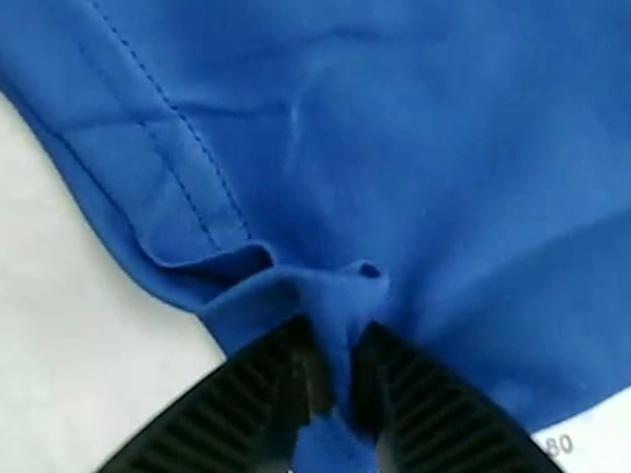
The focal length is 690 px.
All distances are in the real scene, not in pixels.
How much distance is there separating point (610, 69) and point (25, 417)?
6.01 inches

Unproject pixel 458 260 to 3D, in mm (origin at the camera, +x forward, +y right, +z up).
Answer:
(137, 29, -5)

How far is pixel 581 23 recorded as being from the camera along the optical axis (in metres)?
0.13

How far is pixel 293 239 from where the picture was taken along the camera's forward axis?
14.0cm

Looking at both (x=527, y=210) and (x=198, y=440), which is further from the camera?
(x=527, y=210)

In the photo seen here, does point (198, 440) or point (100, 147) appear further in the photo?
point (100, 147)

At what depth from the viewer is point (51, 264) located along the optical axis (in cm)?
15.9

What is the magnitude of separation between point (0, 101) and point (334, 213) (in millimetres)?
72

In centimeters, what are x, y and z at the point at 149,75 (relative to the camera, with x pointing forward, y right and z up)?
(13.6, -3.2, 3.1)

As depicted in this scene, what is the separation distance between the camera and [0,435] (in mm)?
175

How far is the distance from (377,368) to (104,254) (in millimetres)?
73

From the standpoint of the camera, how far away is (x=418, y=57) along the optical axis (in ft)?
0.43

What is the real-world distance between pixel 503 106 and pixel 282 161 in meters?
0.04

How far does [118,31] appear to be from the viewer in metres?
0.14

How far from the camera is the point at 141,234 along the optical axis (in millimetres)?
141

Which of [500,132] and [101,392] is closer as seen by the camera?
[500,132]

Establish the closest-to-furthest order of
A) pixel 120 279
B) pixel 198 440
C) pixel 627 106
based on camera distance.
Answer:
pixel 198 440 → pixel 627 106 → pixel 120 279

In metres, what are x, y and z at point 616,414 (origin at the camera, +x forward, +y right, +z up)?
(0.157, 0.070, -0.042)

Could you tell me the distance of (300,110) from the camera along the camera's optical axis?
13.5cm

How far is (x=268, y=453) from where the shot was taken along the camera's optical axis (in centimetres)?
10.1

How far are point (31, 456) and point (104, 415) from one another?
23 millimetres

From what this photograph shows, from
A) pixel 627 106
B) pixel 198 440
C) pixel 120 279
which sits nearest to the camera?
pixel 198 440
